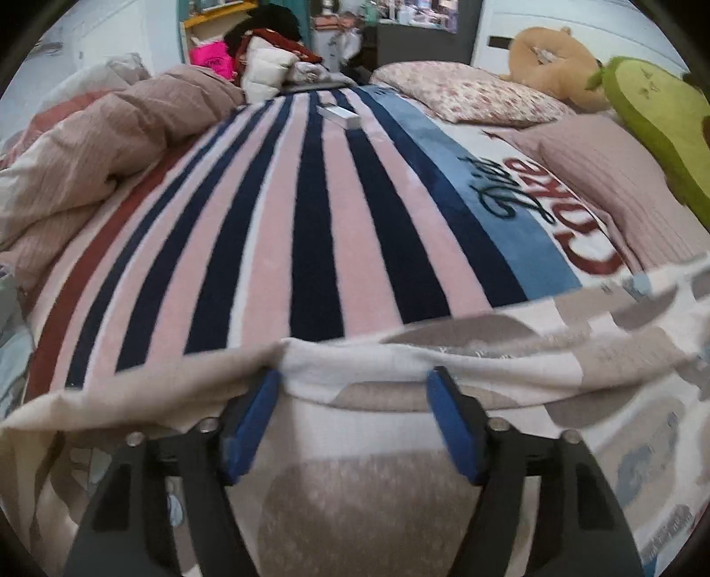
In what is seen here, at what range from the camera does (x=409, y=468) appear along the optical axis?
0.105m

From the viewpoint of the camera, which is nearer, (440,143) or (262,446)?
(262,446)

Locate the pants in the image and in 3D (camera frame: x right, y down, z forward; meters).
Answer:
[364,502], at (0.005, 0.090, 0.096)

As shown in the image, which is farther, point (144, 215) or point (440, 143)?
point (440, 143)

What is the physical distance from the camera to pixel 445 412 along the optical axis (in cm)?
9.4

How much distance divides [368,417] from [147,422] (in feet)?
0.424

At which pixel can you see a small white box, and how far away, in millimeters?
[340,116], 395 millimeters

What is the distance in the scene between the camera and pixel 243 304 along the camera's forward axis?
0.557 feet

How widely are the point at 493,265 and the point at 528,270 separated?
31mm

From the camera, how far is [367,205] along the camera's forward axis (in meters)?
0.233

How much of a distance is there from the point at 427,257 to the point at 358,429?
0.415ft

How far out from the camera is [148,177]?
13.98 inches

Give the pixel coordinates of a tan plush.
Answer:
[550,62]

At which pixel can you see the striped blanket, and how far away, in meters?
(311,222), 0.222 meters

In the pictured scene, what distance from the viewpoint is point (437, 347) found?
14.2 cm

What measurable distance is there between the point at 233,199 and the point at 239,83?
1569mm

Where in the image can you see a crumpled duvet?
(102, 156)

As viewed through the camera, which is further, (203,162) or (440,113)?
(440,113)

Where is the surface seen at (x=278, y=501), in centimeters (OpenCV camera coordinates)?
(-3.4, 9.2, 9.5)

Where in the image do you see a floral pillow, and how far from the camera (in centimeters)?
[471,96], 37.9 centimeters

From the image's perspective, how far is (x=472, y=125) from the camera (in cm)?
39.2

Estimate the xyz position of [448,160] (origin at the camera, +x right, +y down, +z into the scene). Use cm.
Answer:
(11.9, -17.1, 29.2)

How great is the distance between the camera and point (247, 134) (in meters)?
0.424
